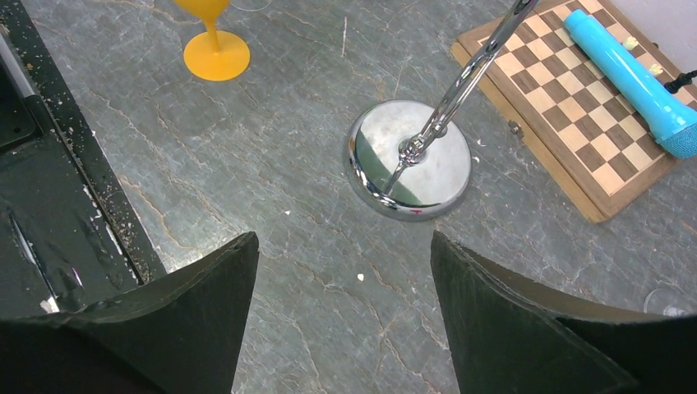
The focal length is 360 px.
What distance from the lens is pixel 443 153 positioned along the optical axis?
394 millimetres

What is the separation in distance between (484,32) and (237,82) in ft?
1.077

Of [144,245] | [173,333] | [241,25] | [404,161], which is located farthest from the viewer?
[241,25]

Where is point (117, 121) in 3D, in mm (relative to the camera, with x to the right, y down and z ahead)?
(-240, -80, 368)

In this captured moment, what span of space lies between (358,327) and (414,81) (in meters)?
0.306

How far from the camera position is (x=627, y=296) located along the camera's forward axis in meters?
0.393

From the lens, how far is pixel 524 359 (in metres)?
0.072

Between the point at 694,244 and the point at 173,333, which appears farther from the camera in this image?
the point at 694,244

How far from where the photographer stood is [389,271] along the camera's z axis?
359 millimetres

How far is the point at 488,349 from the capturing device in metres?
0.090

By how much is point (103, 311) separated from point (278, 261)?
0.277 m

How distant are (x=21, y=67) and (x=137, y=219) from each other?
0.218 meters

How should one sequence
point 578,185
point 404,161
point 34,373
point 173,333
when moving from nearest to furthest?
point 34,373
point 173,333
point 404,161
point 578,185

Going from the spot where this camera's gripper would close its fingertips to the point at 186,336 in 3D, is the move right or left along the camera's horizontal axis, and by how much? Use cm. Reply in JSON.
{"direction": "left", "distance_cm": 3.7}

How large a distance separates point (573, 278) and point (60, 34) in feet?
2.079

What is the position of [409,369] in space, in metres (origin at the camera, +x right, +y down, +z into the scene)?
(0.058, 0.159, 0.328)

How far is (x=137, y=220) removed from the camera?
1.104 feet

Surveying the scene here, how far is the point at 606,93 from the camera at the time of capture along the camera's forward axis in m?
0.466

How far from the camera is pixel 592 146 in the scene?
0.431 meters

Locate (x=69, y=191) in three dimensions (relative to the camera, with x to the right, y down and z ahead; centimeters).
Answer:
(-26.3, -0.6, 33.3)

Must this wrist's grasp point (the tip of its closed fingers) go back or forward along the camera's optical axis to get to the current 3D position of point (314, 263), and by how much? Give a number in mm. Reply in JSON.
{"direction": "forward", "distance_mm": 200}

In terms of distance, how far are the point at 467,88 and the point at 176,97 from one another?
30.8cm

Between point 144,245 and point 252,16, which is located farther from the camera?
point 252,16

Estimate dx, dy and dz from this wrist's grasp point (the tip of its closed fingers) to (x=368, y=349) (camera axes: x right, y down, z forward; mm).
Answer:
(21, 123, 179)

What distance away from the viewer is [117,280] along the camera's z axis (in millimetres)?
314

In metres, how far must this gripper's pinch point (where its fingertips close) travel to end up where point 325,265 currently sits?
0.207

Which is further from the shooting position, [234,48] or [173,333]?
[234,48]
